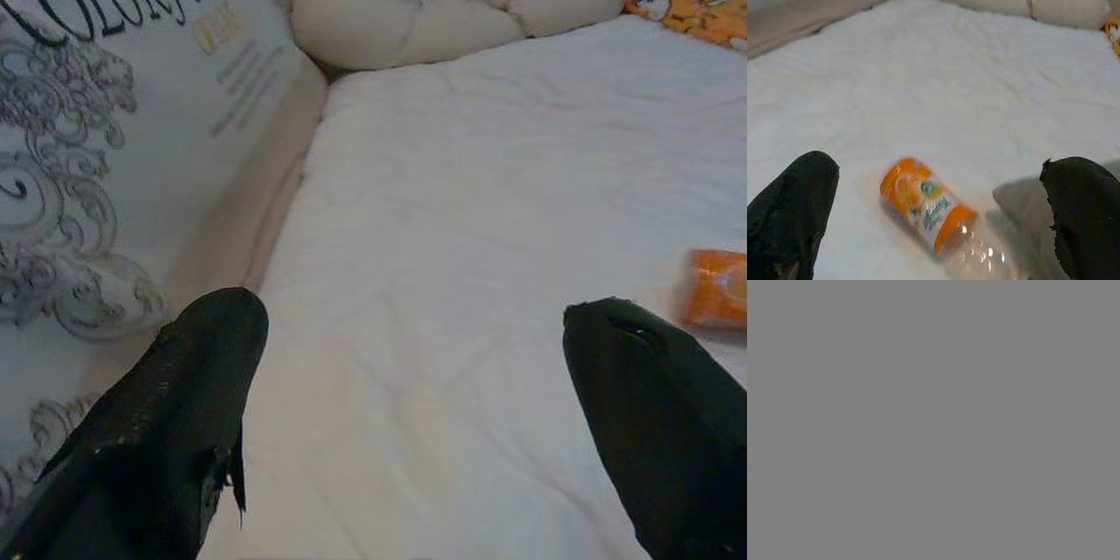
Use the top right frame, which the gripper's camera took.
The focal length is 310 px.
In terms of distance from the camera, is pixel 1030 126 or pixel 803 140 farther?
pixel 1030 126

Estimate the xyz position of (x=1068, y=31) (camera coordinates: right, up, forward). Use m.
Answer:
(0.400, 0.322, 0.947)

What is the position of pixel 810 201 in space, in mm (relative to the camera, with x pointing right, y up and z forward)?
(-31, -15, 76)

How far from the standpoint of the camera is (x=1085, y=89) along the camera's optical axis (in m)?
0.658

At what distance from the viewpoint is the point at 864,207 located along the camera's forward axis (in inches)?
13.16

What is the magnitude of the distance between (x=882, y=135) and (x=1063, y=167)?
0.360 m

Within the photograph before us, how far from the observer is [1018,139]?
0.481 m

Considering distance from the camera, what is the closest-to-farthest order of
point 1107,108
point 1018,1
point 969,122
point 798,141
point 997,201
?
point 997,201, point 798,141, point 969,122, point 1107,108, point 1018,1

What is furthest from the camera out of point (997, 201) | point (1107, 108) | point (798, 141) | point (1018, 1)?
point (1018, 1)

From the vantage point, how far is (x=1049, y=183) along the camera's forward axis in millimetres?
101

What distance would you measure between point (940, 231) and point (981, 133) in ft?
0.742

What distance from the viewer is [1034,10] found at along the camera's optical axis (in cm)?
100.1

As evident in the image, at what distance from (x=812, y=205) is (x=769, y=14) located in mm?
665

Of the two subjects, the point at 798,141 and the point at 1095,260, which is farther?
the point at 798,141

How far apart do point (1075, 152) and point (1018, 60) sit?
0.322 meters

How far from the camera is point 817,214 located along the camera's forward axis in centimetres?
8.1

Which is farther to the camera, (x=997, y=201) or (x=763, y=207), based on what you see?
(x=997, y=201)

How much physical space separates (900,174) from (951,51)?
47.1 centimetres

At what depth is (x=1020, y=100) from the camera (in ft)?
1.907

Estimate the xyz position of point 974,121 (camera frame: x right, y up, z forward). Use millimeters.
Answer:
(65, 30, 501)

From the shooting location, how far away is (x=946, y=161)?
412 millimetres

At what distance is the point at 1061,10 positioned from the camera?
3.246ft

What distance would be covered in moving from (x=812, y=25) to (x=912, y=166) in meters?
0.532
